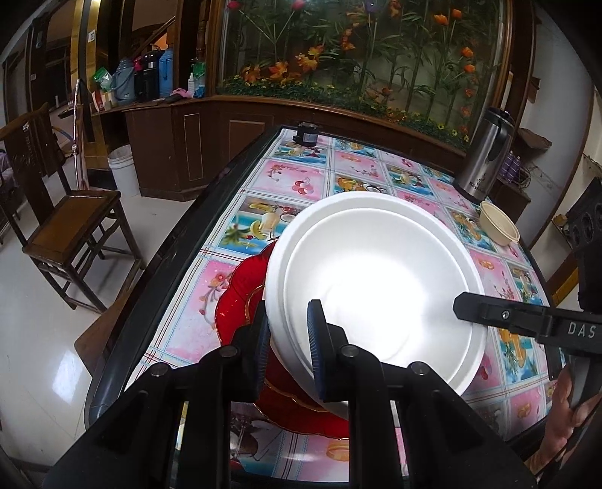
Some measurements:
So is the surface at (203,73) further from the camera than 180 centimeters, would you say?
=> no
Find the depth of the surface at (175,202).
=> Its depth is about 152.6 centimeters.
Distance of the surface at (132,139) from the lens?
=> I'd say 122.9 centimeters.
Where along the depth axis is the surface at (451,127), counting from the camera?
=> The depth is 111.6 centimeters.
Depth estimate for the surface at (243,196), please.
=> The surface at (243,196) sits about 38.3 centimeters away.
How far does the camera sit from the surface at (253,396)?
=> It's about 6.5 centimeters away.
How much distance separates the camera from the surface at (166,379)?
=> Its depth is about 6.0 centimeters.
